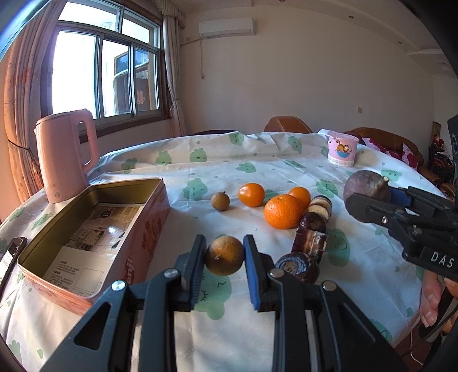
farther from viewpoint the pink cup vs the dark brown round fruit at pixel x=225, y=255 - The pink cup.
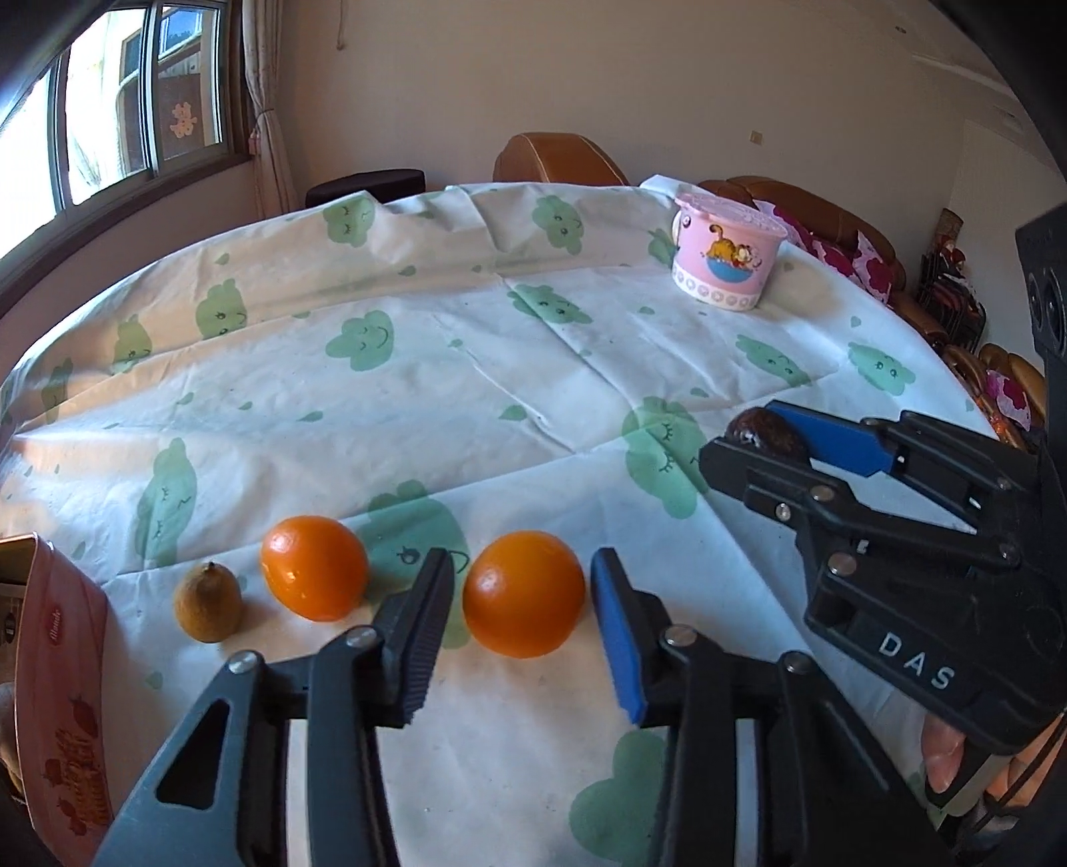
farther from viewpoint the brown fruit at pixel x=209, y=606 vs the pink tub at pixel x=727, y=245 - The pink tub.
